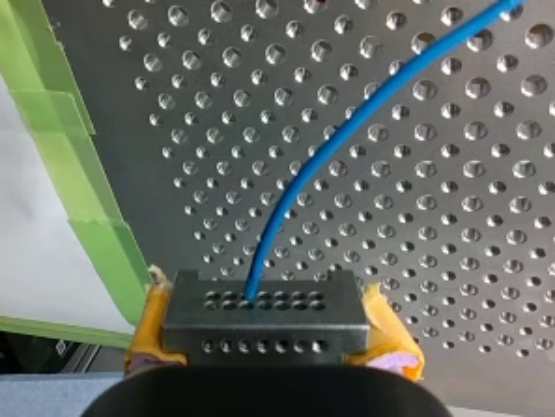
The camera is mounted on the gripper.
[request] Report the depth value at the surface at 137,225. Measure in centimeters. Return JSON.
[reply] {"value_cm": 34.6}
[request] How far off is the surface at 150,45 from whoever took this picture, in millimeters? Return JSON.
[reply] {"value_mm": 258}
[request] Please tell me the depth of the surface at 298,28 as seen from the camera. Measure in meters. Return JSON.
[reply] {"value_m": 0.235}
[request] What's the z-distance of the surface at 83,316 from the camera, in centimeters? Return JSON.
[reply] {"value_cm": 44.6}
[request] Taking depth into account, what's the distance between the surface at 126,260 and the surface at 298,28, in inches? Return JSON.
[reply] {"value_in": 8.2}
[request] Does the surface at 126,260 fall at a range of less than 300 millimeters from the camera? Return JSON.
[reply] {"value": false}
